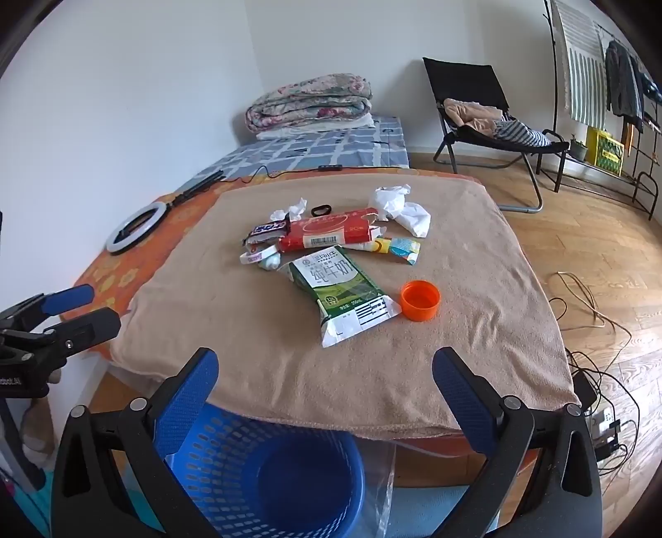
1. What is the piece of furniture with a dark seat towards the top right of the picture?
A black folding chair
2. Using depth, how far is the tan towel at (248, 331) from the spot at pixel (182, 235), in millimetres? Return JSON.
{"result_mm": 381}
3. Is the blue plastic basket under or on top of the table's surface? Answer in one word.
Under
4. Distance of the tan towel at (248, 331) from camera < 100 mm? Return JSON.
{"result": false}
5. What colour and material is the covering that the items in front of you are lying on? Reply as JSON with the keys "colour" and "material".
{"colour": "tan", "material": "fabric"}
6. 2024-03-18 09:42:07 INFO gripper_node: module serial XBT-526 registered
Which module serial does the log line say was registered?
The log line says module serial XBT-526 was registered.
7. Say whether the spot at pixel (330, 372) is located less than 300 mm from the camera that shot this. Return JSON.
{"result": true}
